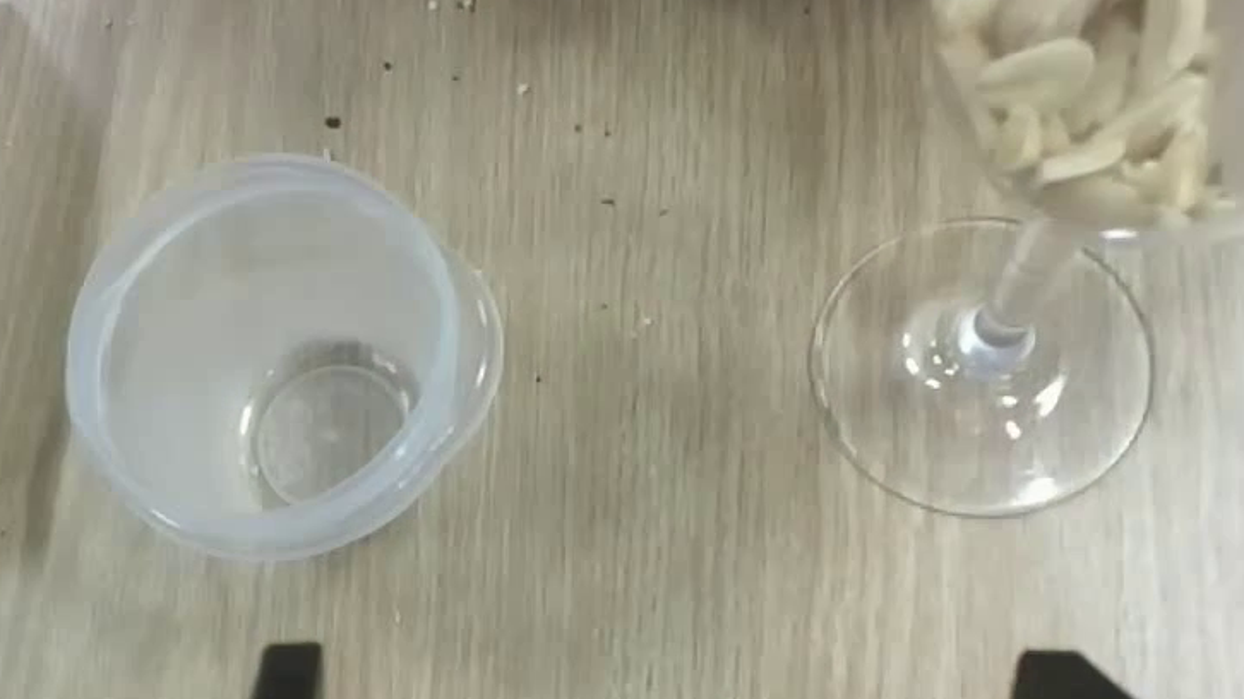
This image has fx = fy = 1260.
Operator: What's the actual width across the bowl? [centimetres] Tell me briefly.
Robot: Maybe 10 cm.
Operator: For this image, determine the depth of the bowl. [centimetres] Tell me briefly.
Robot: Somewhere near 34 cm.
